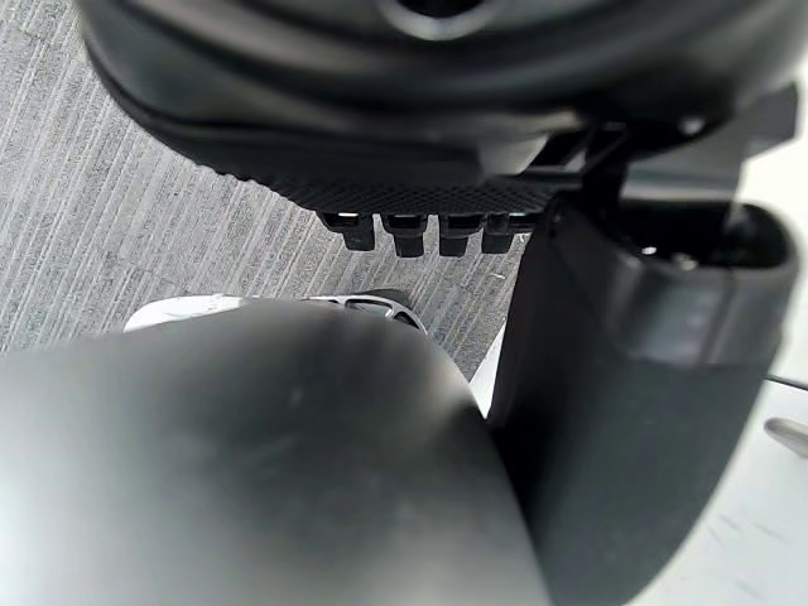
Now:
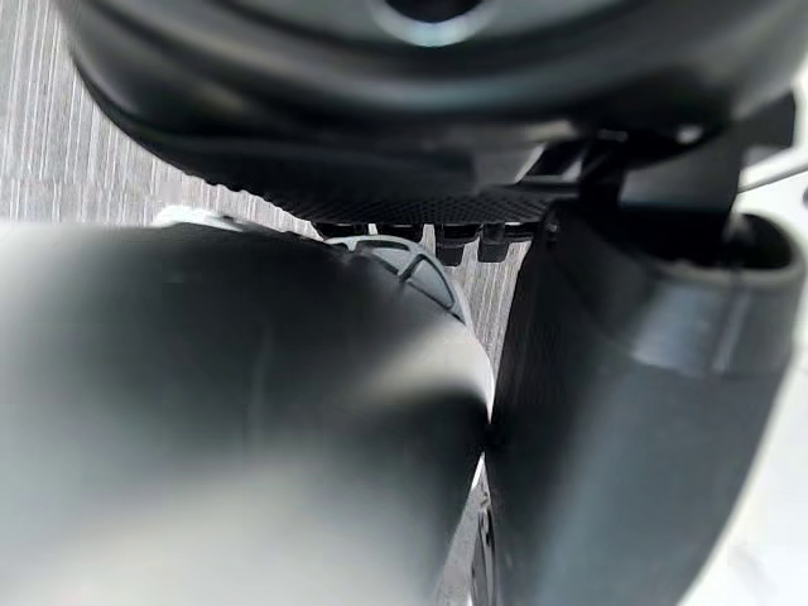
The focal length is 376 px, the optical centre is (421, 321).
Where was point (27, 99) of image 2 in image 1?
out of view
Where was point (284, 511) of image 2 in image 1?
out of view
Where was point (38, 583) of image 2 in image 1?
out of view
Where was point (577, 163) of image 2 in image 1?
on the gripper
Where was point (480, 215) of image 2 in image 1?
on the gripper
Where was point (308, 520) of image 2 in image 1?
out of view
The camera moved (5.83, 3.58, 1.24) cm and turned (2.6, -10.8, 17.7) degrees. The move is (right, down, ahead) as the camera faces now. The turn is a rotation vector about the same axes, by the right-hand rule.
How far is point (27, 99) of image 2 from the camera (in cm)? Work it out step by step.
In image 1: out of view, so can't triangulate
Depth by eye ≈ 63.2 cm
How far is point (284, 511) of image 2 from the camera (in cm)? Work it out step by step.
In image 1: out of view, so can't triangulate
Depth by eye ≈ 5.4 cm
